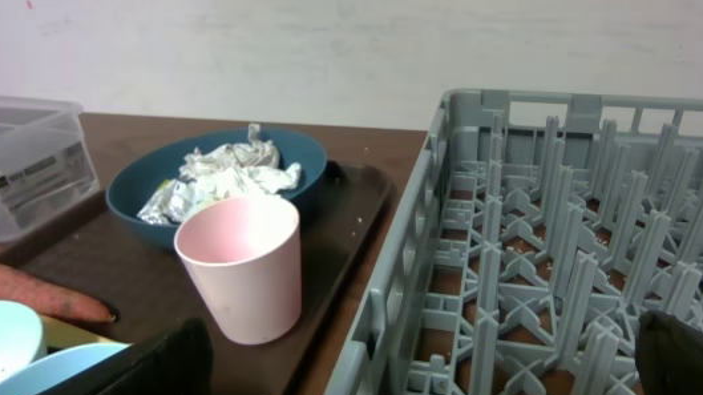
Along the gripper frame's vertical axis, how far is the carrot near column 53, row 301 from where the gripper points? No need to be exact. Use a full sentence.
The up/down move of the end effector in its own frame that lines it up with the carrot near column 53, row 301 is 5 inches down.

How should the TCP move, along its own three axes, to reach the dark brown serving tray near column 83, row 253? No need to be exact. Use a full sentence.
The fingertips will meet the dark brown serving tray near column 83, row 253 after a gripper-frame move of 12 inches to the left, 5 inches down and 10 inches forward.

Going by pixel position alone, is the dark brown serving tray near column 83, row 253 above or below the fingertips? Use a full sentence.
The dark brown serving tray near column 83, row 253 appears above the fingertips in the photo.

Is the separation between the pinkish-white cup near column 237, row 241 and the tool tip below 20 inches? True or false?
true

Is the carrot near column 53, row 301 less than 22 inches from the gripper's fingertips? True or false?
true

